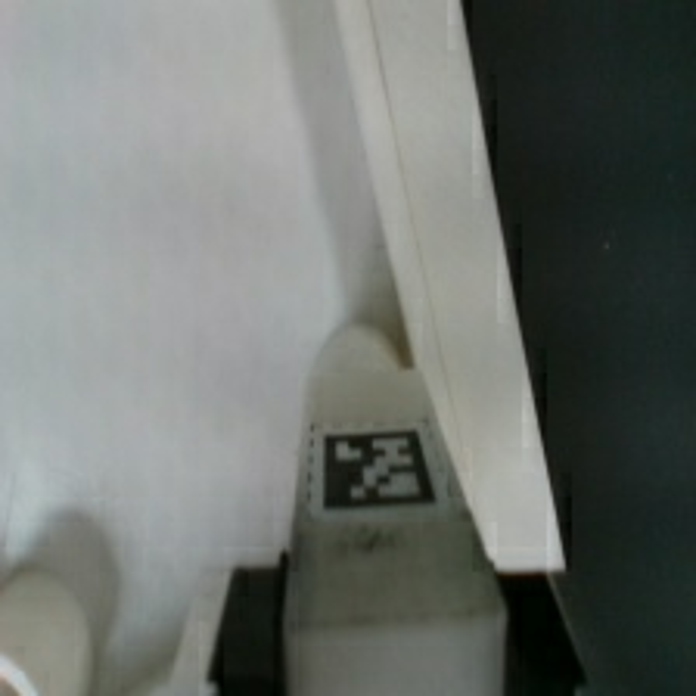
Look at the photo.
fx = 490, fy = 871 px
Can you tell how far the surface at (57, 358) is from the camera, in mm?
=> 148mm
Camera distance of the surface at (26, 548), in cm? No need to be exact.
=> 16cm
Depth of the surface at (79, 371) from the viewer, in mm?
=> 149mm
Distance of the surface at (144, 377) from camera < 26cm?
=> Yep
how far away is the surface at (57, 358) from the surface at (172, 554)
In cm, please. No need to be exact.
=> 5cm
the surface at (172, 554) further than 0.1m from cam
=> Yep
